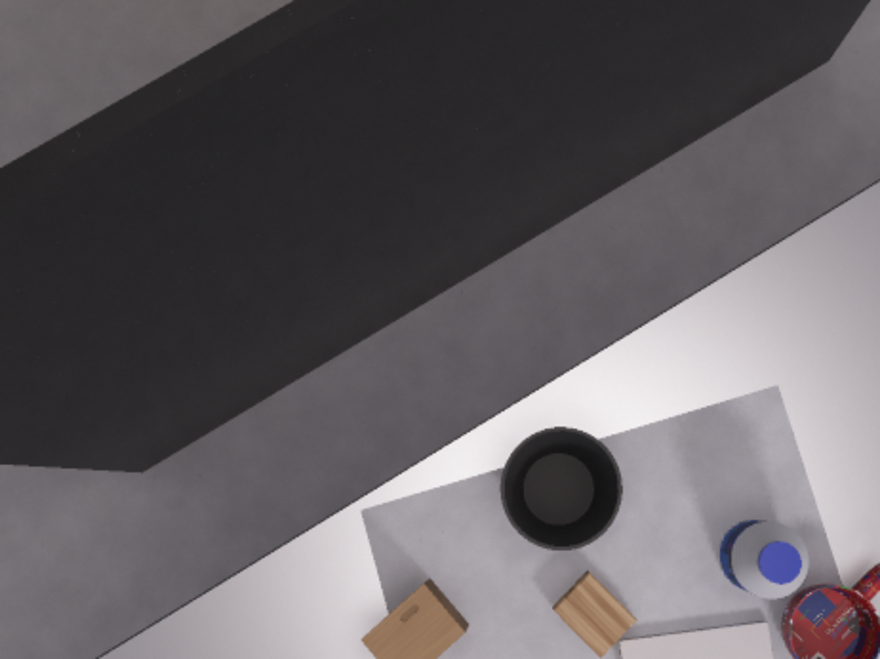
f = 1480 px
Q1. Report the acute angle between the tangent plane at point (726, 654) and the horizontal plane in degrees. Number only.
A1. 0

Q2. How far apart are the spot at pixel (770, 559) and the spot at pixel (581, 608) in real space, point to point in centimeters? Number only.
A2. 17.6

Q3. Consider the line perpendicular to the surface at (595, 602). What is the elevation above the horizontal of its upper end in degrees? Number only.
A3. 90

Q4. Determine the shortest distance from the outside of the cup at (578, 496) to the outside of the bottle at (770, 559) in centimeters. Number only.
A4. 9.4

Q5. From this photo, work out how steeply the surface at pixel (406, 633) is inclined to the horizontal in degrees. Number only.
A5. 0

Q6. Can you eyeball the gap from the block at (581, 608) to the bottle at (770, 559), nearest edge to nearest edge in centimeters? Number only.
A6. 8.0

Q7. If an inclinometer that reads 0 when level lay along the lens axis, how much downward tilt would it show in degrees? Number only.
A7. 83

